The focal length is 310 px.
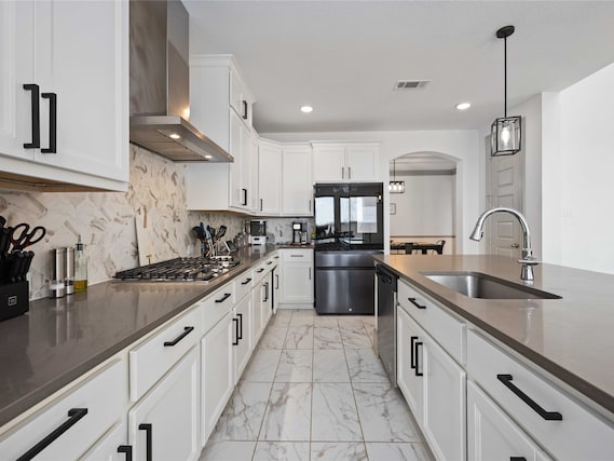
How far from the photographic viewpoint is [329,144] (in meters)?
4.46

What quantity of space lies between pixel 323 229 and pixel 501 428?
3.53 m

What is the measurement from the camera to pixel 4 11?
0.74 metres

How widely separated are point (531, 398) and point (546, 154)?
13.2ft

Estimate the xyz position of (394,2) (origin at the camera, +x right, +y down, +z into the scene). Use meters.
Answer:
(0.61, -1.57, 2.12)

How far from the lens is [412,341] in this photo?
5.56 feet

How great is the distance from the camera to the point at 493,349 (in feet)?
2.96

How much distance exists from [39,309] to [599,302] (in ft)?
6.63

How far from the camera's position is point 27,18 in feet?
2.62

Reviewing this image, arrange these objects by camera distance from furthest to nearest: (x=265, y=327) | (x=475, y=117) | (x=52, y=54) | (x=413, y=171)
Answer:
(x=413, y=171) → (x=475, y=117) → (x=265, y=327) → (x=52, y=54)

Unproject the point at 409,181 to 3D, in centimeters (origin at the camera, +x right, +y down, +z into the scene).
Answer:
(289, -136, 863)

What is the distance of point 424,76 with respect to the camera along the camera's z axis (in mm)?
3164

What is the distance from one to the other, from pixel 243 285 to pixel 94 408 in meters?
1.48

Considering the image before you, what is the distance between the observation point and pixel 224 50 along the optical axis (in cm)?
269

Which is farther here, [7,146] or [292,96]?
[292,96]

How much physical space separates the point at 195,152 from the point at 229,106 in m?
0.66

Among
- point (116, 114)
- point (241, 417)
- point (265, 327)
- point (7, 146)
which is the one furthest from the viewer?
point (265, 327)

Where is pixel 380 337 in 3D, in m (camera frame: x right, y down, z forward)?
(0.60, 0.87, 2.51)

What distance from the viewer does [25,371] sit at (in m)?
0.64

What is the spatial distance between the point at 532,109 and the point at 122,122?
15.0 feet

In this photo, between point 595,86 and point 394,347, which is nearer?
point 394,347

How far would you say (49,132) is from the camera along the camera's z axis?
84 cm

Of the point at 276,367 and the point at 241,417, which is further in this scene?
the point at 276,367
